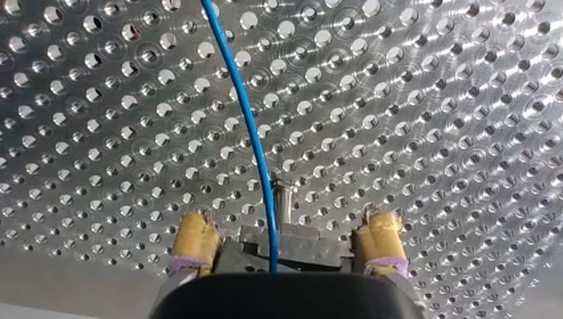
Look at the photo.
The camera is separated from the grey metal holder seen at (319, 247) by 0.137m.
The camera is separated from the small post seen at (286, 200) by 0.251m.
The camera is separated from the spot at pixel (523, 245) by 0.292m.
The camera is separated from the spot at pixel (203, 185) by 0.271m.
